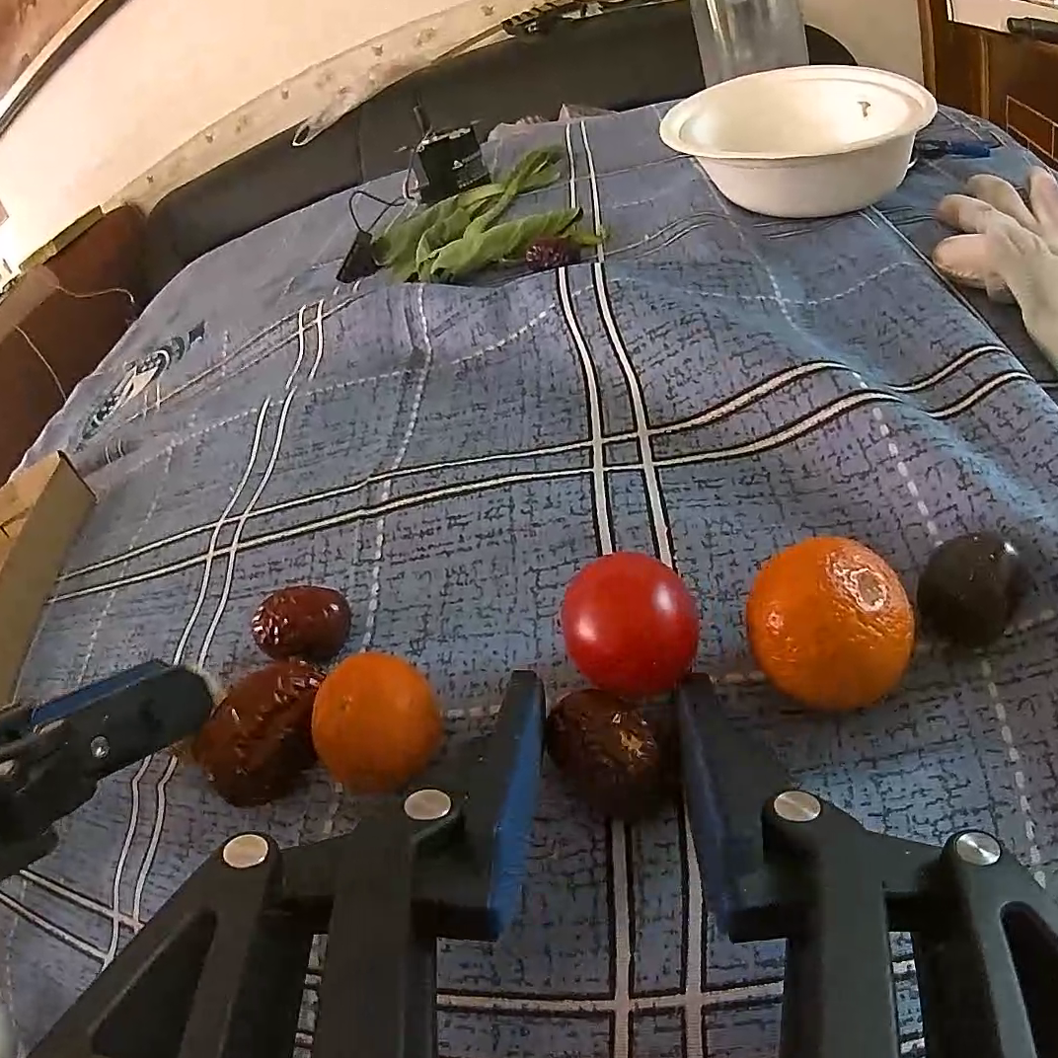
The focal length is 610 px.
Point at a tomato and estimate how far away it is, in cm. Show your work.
Position in the image: (630, 622)
Edges: (630, 552), (630, 698)
Apparent size = 698 - 552 = 146 px
Physical size: about 3.0 cm
Distance = focal length * physical size / apparent size = 610 * 3.0 / 146 = 12.5 cm
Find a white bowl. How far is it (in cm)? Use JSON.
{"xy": [798, 138], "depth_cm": 29.6}
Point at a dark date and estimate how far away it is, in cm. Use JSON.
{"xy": [609, 747], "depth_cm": 11.0}
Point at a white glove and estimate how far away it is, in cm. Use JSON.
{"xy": [1055, 274], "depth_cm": 16.7}
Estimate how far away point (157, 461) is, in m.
0.269
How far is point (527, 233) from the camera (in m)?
0.295
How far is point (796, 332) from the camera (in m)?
0.189
